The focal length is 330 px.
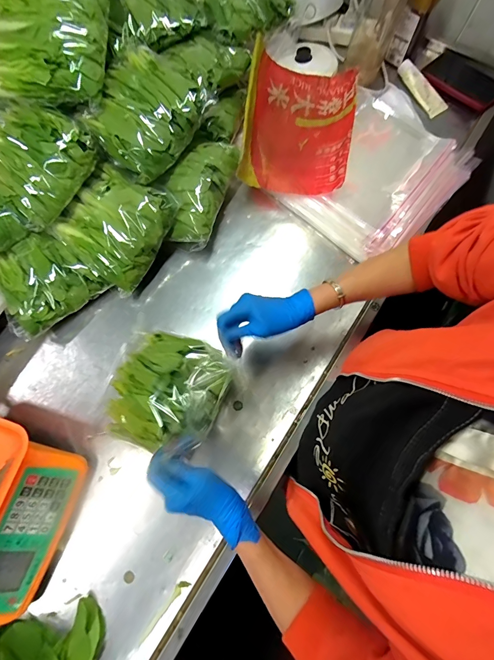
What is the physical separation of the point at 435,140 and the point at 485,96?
0.20 meters

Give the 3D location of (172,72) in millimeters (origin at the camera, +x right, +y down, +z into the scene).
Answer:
(-127, -436, 561)

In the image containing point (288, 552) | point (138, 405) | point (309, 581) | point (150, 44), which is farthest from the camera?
point (150, 44)

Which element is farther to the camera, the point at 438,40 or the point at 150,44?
the point at 438,40

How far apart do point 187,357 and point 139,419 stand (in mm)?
110

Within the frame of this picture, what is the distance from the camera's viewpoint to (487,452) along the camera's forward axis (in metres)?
0.20

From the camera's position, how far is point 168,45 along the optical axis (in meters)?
0.63

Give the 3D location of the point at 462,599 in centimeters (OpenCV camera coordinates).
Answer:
(11.7, 14.7, 18.0)

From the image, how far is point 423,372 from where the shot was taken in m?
0.26

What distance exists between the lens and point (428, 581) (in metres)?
0.20

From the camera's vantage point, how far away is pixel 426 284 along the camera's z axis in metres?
0.43

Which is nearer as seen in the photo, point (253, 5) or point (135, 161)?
point (135, 161)

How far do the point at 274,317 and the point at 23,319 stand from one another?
1.432ft

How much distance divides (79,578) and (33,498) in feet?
0.50

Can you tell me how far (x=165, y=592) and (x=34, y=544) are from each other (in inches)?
8.16

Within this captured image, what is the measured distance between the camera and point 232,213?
0.68 metres

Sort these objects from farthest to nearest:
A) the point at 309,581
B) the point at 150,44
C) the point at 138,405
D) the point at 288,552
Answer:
the point at 150,44
the point at 288,552
the point at 138,405
the point at 309,581

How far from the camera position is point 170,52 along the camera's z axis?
620 mm

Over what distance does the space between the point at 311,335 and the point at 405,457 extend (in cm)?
37.2

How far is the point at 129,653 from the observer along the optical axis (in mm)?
492

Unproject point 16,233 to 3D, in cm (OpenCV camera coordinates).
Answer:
(-40.2, -16.8, 57.5)

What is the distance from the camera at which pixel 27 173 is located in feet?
1.71

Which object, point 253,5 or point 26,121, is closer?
point 26,121
